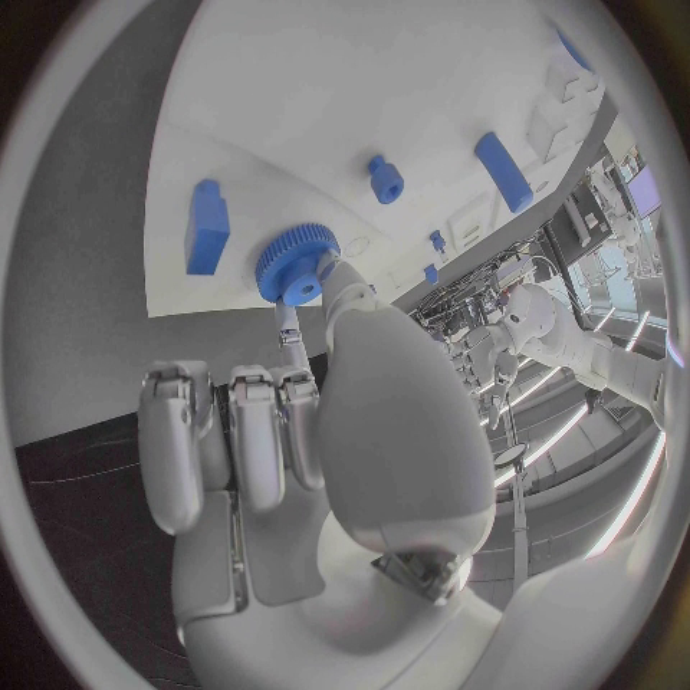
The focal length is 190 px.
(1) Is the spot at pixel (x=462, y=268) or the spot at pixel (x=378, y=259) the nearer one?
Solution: The spot at pixel (x=378, y=259).
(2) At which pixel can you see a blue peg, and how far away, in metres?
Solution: (x=384, y=180), 0.066 m
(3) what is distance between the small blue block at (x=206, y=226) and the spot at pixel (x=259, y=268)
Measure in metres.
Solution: Approx. 0.065 m.
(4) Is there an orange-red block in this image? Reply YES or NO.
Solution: NO.
